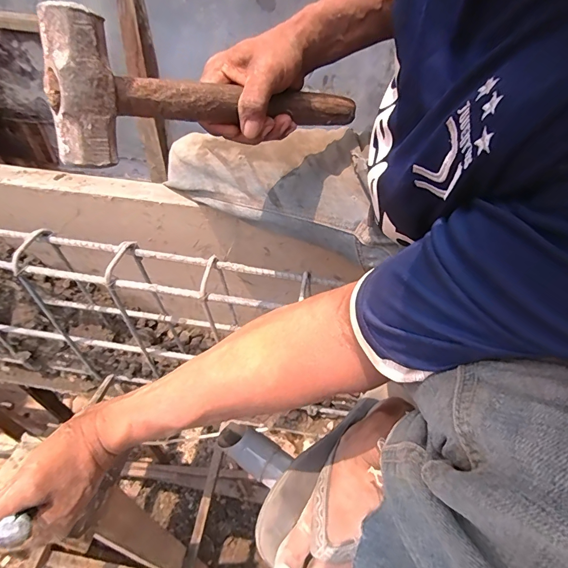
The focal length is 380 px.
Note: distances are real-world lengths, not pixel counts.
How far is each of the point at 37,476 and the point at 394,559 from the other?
0.255 meters

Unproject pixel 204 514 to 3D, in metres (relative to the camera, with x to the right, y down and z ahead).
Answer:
(-0.338, 0.977, 1.660)

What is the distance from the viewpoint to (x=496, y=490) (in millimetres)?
117

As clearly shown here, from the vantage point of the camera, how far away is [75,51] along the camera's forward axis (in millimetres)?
234

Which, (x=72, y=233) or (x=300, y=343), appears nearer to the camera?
(x=300, y=343)

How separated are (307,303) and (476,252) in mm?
170

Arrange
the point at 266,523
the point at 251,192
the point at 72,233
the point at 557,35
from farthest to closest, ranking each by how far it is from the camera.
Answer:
the point at 72,233, the point at 251,192, the point at 266,523, the point at 557,35

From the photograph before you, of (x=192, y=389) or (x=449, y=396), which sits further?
(x=192, y=389)

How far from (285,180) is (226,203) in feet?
0.352

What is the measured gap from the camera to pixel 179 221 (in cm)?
63.0

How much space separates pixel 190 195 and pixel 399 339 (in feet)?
1.562

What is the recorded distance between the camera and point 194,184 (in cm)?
57.8

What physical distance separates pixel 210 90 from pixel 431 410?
0.290 metres

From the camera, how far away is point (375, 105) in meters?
1.228

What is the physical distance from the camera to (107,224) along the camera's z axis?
2.139ft

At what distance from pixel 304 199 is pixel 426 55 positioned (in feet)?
0.823

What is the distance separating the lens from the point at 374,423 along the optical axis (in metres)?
0.409

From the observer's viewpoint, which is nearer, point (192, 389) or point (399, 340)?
point (399, 340)

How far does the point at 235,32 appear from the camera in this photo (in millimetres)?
1183

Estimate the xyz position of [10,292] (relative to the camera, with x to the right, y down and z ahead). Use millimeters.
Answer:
(-506, 14, 707)

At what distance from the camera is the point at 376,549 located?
27.2 cm

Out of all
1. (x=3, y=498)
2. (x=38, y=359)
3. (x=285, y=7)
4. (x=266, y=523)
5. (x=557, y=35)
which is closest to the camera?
(x=557, y=35)

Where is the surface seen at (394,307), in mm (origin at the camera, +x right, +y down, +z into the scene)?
(59, 12, 201)
